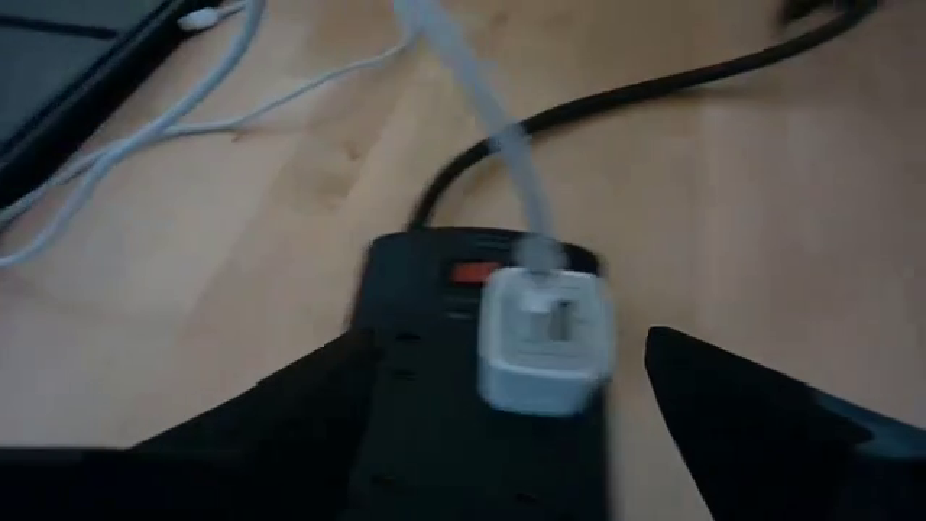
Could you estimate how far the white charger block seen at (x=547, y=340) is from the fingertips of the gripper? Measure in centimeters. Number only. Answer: 1.5
